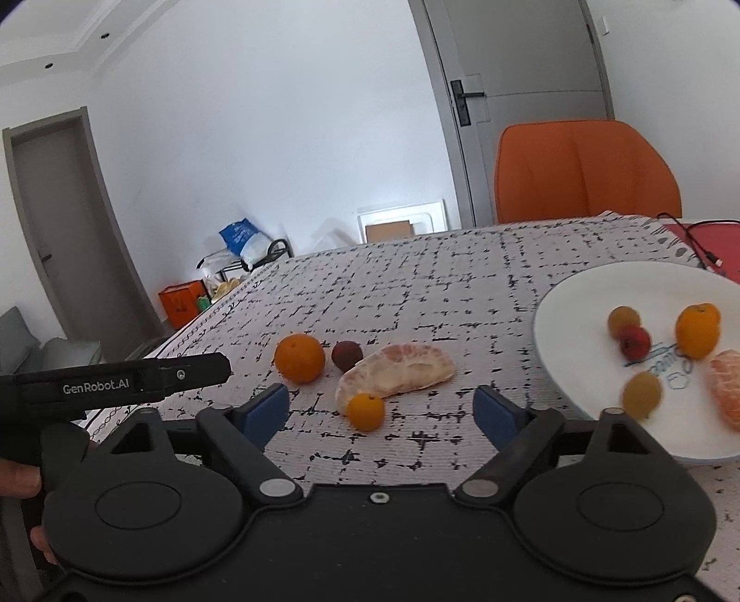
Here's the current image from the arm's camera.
the white plate at pixel (578,301) compared to the orange chair at pixel (585,172), nearer: the white plate
the small kumquat at pixel (366,411) - width: 1.0 inches
nearer of the small kumquat at pixel (366,411) and the dark red plum at pixel (346,355): the small kumquat
d(the orange chair at pixel (585,172), the small kumquat at pixel (366,411)): 29.9 inches
